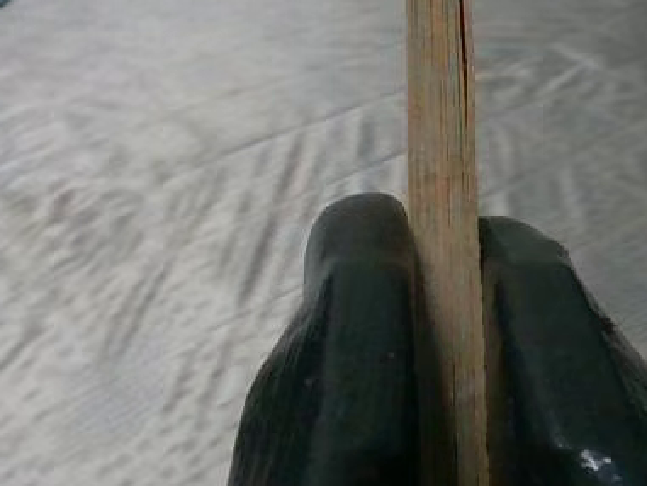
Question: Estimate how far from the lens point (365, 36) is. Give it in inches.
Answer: It's about 34.5in away.

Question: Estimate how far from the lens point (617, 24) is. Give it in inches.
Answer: It's about 35.5in away.

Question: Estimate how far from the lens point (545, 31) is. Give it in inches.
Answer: It's about 34.8in away.

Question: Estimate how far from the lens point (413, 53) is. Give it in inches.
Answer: It's about 3.9in away.

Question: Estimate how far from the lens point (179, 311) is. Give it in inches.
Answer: It's about 21.7in away.

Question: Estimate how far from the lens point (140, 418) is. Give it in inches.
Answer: It's about 19.0in away.

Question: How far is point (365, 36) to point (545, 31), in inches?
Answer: 9.6in or so.

